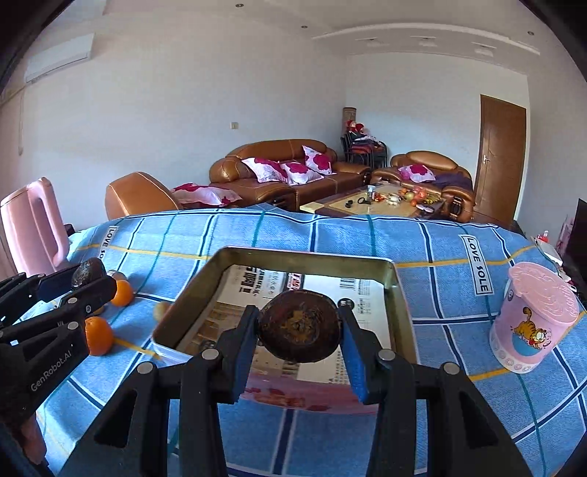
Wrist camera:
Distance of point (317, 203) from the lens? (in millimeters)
1580 millimeters
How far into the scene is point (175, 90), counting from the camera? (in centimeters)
165 centimeters
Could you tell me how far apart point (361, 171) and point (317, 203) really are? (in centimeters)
189 centimeters
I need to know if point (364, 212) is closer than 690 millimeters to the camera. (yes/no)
no
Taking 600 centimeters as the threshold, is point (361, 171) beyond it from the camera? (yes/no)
no
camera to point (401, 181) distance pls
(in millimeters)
2767 millimeters
